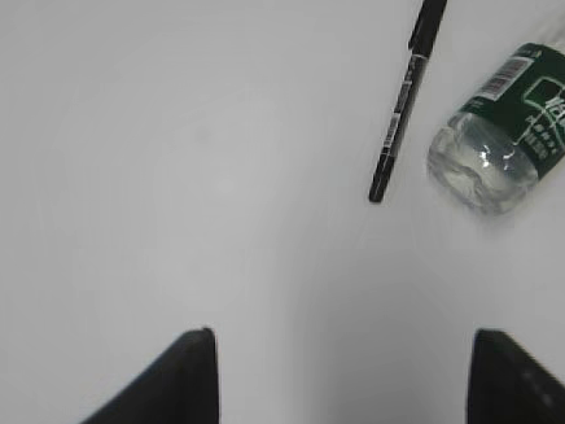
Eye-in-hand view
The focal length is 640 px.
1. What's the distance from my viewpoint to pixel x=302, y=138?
37.7 cm
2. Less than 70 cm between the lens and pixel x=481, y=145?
yes
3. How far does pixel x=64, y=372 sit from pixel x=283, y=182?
16.1 cm
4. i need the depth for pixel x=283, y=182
37.4 cm
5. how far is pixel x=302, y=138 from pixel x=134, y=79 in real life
10.6 cm
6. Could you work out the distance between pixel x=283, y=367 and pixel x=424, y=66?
19.3 cm
